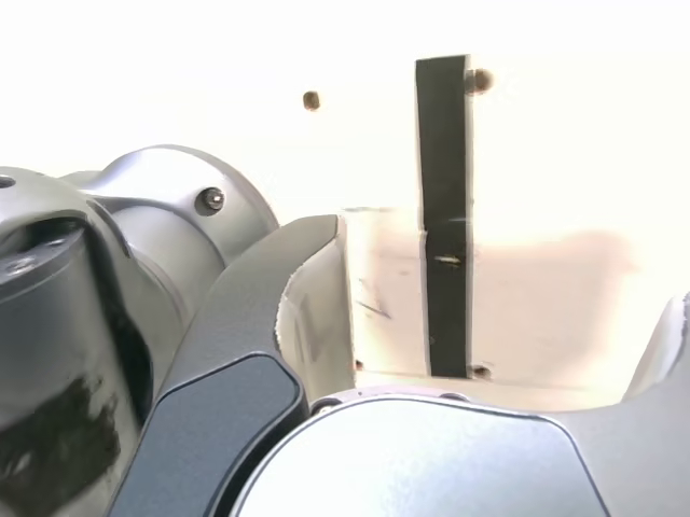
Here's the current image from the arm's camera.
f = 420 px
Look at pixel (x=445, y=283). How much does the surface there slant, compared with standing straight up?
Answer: 90 deg.
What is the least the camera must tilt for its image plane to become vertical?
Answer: 59 deg.
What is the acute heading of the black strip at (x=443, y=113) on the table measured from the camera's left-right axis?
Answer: 83 deg.
